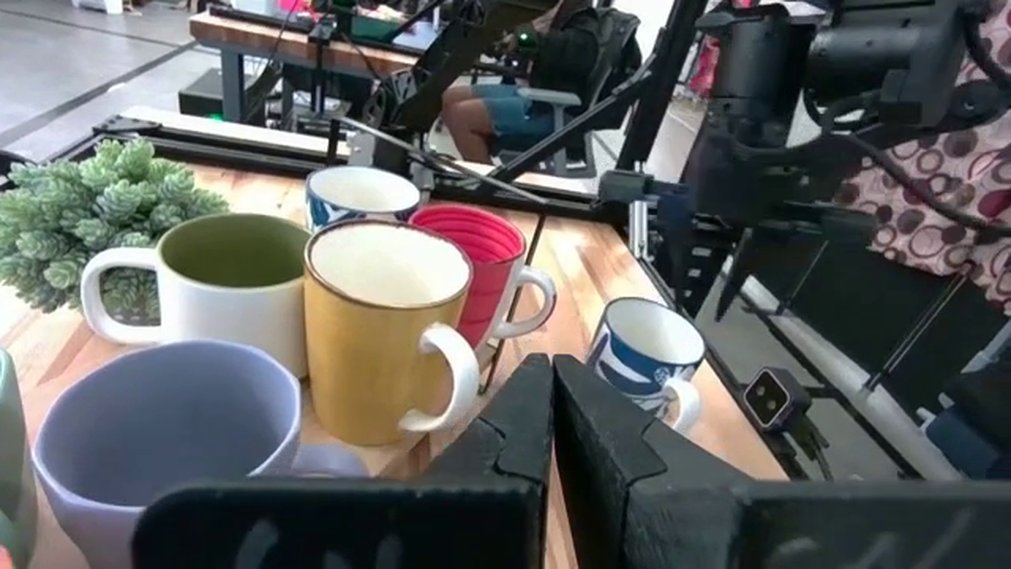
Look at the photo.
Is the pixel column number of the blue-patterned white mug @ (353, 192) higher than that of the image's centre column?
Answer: No.
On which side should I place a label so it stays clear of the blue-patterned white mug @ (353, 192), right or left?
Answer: Right.
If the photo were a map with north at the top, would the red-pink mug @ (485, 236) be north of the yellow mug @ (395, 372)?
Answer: Yes.
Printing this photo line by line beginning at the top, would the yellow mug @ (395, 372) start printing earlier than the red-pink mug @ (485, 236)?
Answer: No.
